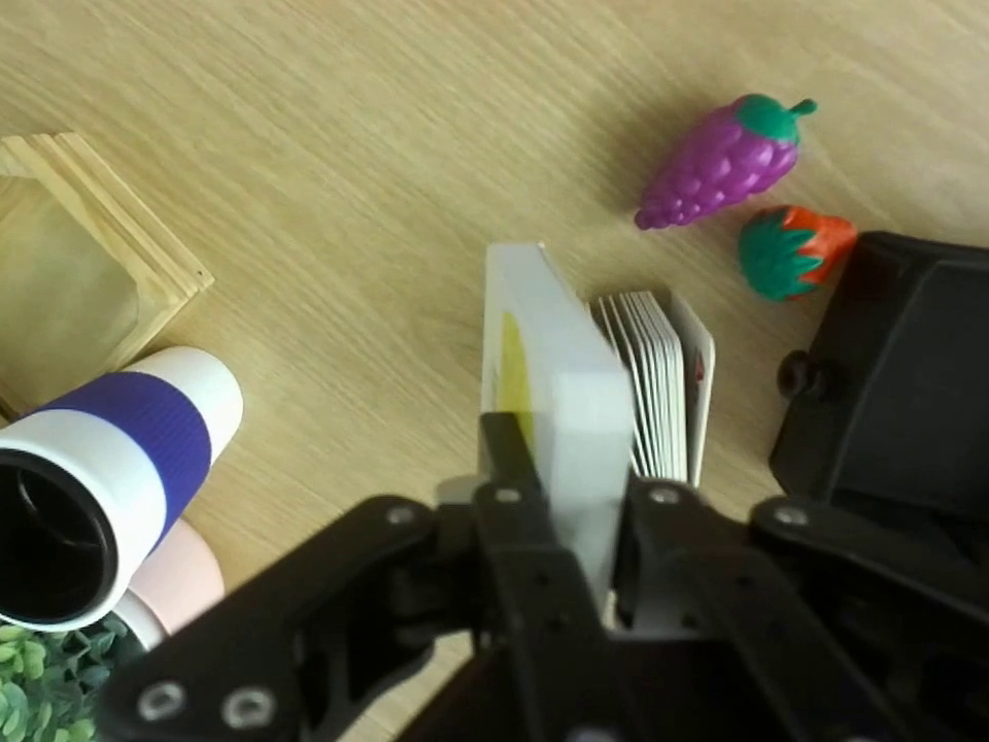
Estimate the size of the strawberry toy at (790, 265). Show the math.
Actual size: about 4.2 cm
Opposite edges: (781, 301), (805, 209)
Size in the image = sqrt((805 - 781)^2 + (301 - 209)^2) = 95 px
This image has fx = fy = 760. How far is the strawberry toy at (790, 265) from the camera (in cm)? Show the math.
Depth = focal length * actual size / size in the image = 760 * 4.2 / 95 = 33.6 cm
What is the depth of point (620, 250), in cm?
38.9
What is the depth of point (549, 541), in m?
0.11
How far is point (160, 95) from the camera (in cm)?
40.0
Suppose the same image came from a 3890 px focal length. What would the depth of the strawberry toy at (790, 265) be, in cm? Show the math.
Depth = focal length * actual size / size in the image = 3890 * 4.2 / 95 = 172.0 cm
